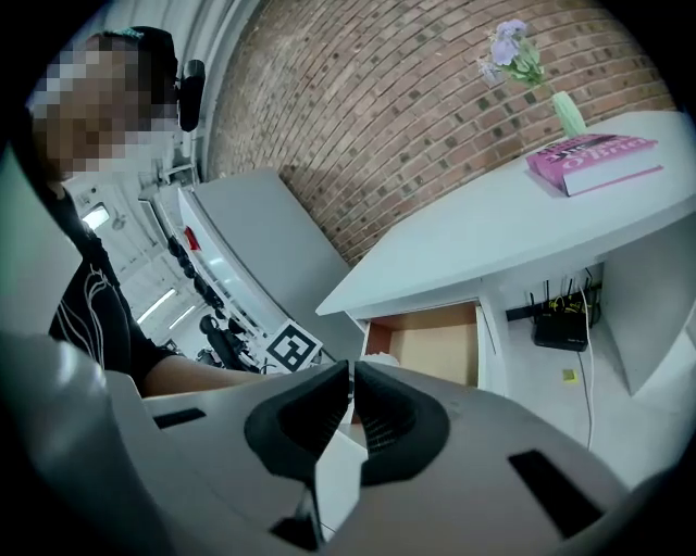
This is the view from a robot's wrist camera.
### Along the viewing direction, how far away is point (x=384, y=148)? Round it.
0.62 m

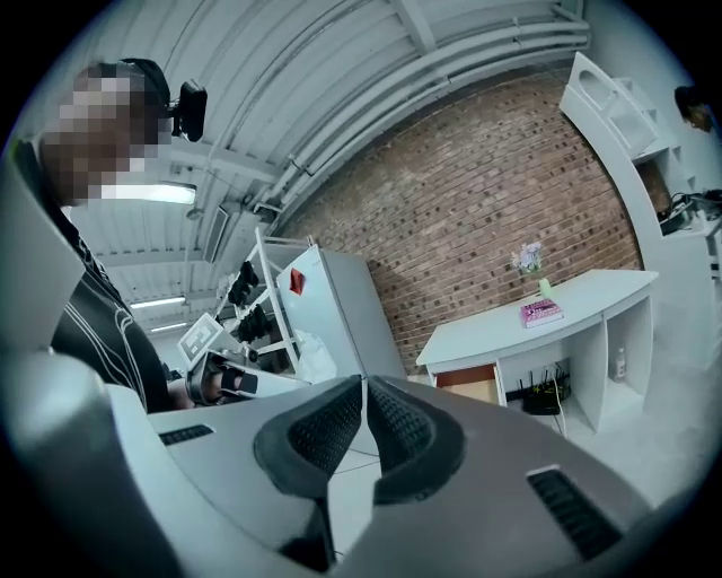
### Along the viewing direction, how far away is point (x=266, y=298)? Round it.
1.36 m

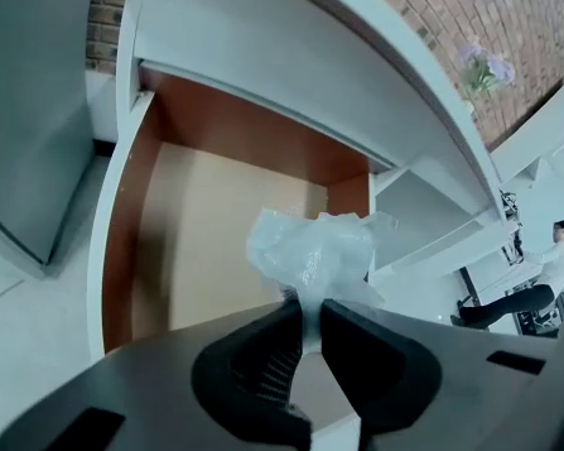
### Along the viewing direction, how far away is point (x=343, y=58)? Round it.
0.10 m

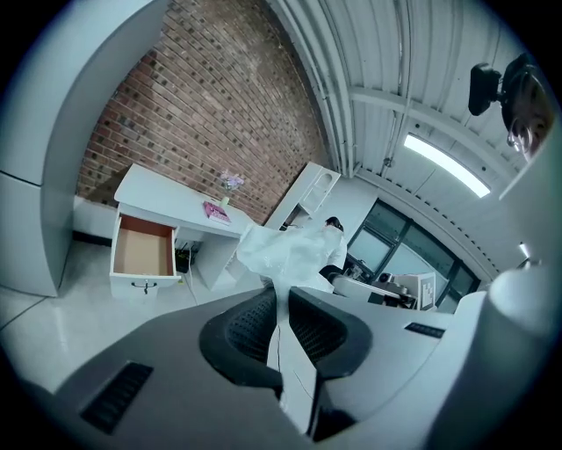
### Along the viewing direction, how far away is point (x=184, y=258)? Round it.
1.26 m

